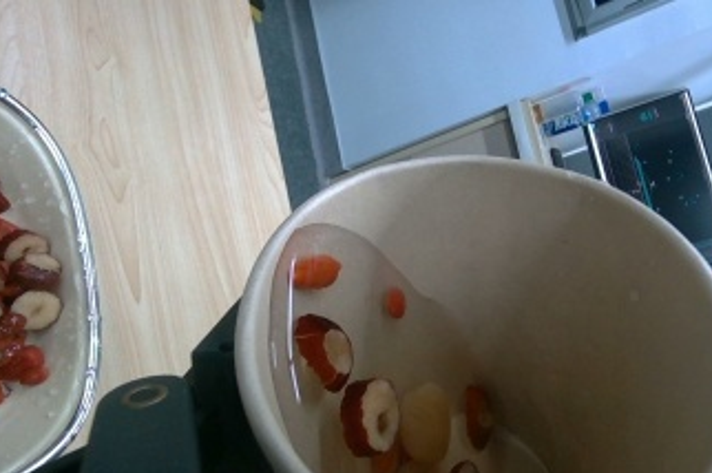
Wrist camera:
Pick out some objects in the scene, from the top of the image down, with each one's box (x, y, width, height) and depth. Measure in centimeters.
1. orange goji berry: [292, 254, 49, 36]; 10.9 cm
2. orange goji berry: [385, 287, 22, 31]; 13.0 cm
3. orange goji berry: [20, 365, 29, 22]; 16.6 cm

